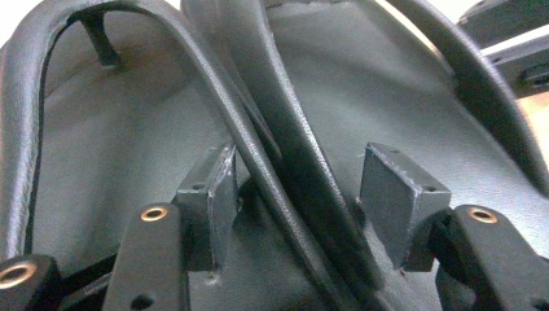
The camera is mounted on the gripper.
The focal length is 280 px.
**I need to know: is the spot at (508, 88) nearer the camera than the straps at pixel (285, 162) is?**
No

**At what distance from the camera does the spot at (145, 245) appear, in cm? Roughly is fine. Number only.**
6

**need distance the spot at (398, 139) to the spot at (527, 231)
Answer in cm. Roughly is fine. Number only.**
6

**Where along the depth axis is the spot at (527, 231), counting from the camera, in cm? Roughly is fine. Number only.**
11

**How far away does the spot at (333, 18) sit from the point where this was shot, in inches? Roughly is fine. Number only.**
7

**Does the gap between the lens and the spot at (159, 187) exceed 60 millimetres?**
Yes

